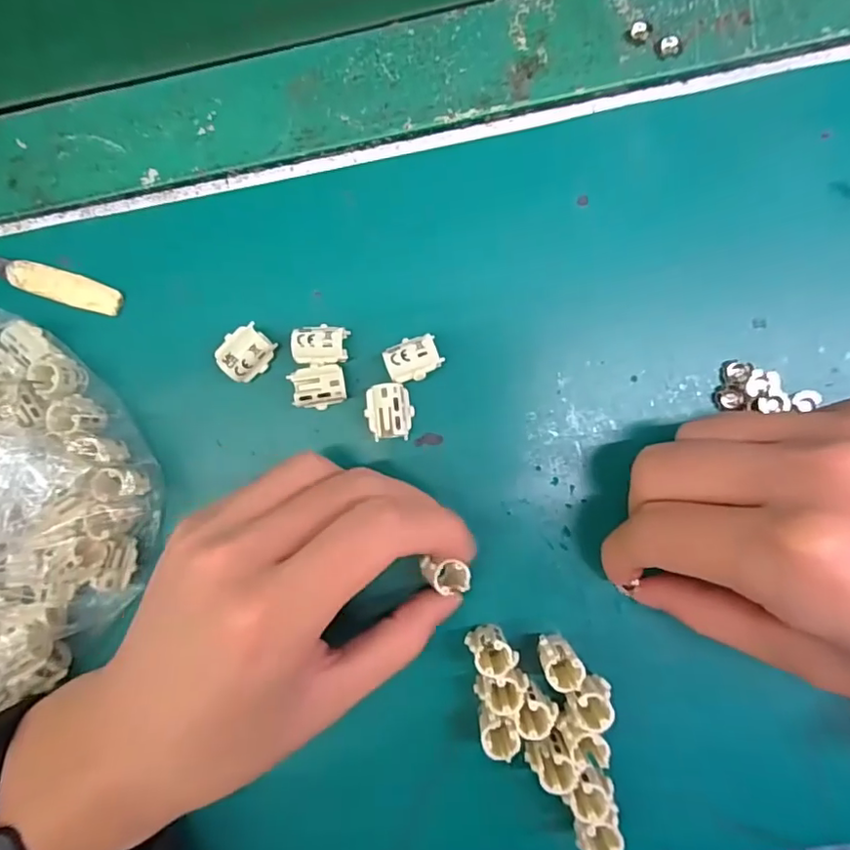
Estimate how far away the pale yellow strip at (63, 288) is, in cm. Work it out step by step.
Opposite edges: (4, 268), (122, 306)
Actual size ≈ 5.4 cm
Apparent size = √((122 - 4)² + (306 - 268)²) = 124 px
Focal length ≈ 560 px
Depth = focal length · actual size / apparent size = 560 · 5.4 / 124 = 24.4 cm
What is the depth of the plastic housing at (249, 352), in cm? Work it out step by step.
Opposite edges: (264, 334), (225, 374)
Actual size ≈ 2.4 cm
Apparent size = √((264 - 225)² + (374 - 334)²) = 56 px
Depth = focal length · actual size / apparent size = 560 · 2.4 / 56 = 24.0 cm
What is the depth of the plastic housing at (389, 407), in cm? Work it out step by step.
Opposite edges: (389, 382), (389, 439)
Actual size ≈ 2.4 cm
Apparent size = 439 - 382 = 57 px
Depth = focal length · actual size / apparent size = 560 · 2.4 / 57 = 23.6 cm
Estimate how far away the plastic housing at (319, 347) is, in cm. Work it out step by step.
Opposite edges: (290, 336), (349, 335)
Actual size ≈ 2.5 cm
Apparent size = √((349 - 290)² + (336 - 335)²) = 59 px
Depth = focal length · actual size / apparent size = 560 · 2.5 / 59 = 23.7 cm
